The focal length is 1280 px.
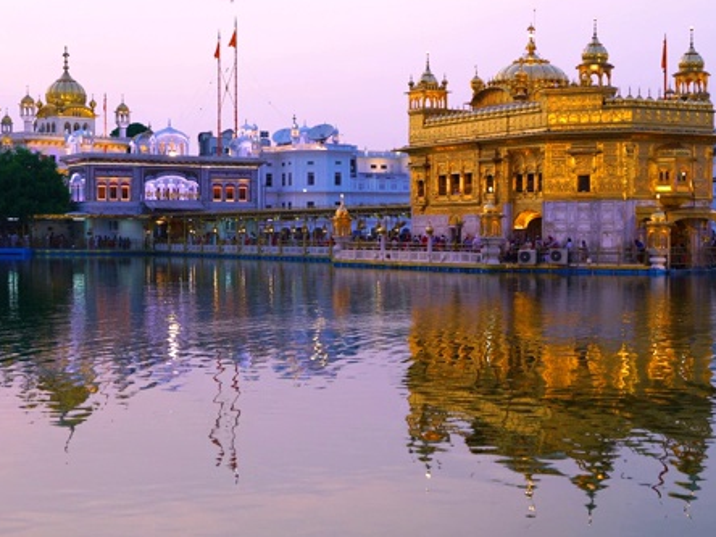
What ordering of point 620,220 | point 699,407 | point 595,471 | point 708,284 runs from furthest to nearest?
point 620,220
point 708,284
point 699,407
point 595,471

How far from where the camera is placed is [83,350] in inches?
857

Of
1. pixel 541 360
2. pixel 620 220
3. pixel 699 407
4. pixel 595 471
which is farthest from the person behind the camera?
pixel 620 220

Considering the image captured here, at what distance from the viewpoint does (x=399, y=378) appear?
58.9 ft

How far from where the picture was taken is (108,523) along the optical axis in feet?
33.1

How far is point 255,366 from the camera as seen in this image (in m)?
19.4

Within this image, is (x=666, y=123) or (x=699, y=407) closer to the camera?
(x=699, y=407)

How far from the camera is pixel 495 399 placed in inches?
627

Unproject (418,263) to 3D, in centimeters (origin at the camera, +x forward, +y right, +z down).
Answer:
(5951, 281, -22)

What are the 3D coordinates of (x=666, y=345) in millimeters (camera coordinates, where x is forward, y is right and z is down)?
(22199, 5380, 1349)

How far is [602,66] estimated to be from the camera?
58.7 metres

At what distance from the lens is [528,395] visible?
1618cm

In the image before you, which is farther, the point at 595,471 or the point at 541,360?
the point at 541,360

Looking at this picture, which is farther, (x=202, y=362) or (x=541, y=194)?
(x=541, y=194)

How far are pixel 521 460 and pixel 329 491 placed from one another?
2105mm

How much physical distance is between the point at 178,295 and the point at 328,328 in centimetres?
1317

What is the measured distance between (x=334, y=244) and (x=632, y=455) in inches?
2312

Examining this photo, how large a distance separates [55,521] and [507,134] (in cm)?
5072

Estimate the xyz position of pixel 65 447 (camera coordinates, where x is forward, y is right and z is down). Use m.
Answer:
(13.01, -2.96, 1.81)

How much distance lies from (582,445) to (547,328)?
12.9 metres

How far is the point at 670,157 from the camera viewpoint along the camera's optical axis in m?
55.1

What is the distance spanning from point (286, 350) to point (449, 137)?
4366 cm

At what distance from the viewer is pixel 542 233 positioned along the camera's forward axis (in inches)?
2295
